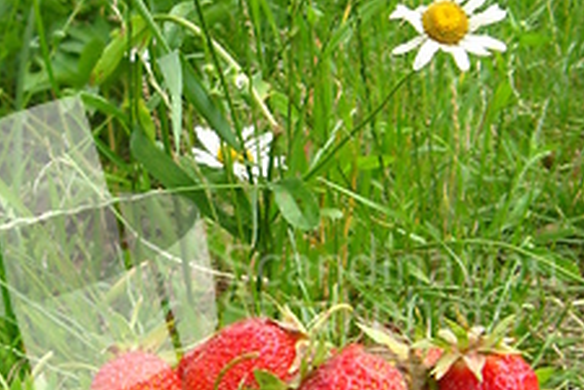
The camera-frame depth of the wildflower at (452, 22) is 70.4 cm.
